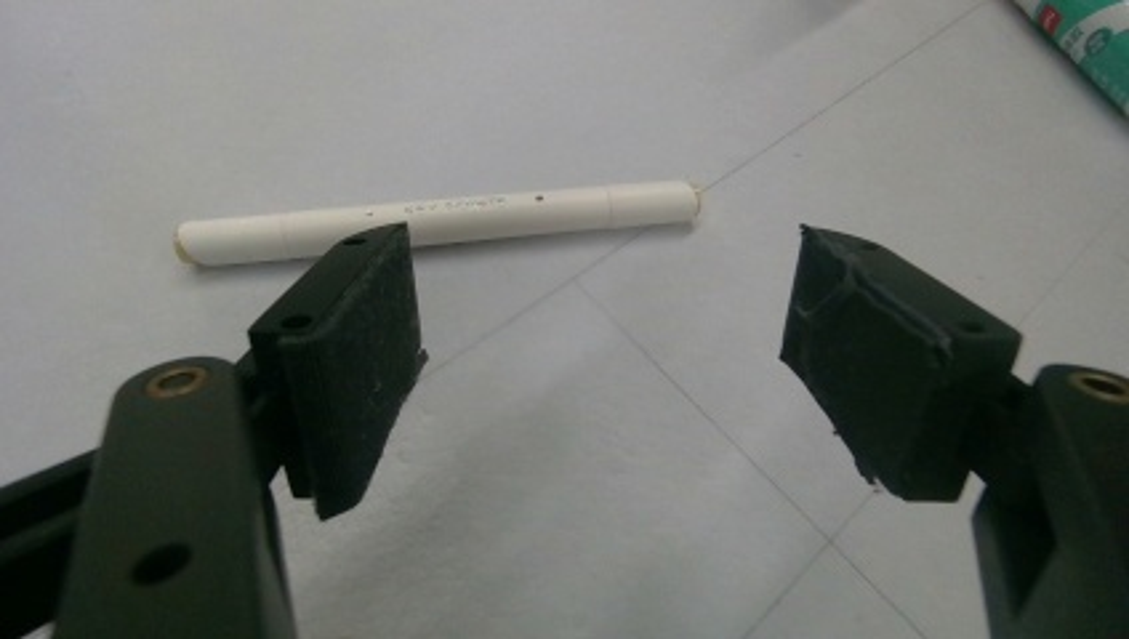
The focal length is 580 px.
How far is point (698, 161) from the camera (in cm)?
19.2
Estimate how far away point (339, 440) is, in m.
0.078
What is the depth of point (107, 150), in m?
0.179
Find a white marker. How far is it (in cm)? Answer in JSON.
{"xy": [288, 235], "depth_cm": 15.6}
